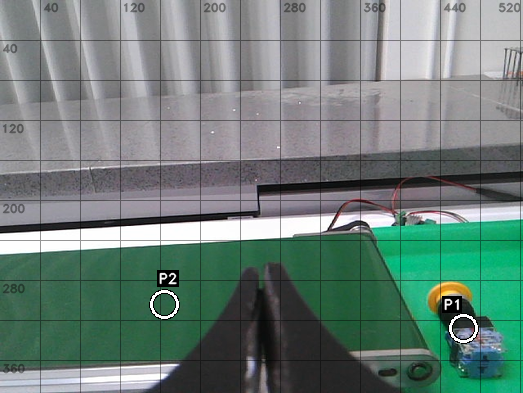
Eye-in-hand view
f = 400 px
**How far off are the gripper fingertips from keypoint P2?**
22.6 cm.

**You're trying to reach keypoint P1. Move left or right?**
Right.

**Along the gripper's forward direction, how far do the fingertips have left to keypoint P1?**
16.9 cm.

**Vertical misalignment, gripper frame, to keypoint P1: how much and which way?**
15.0 cm down.

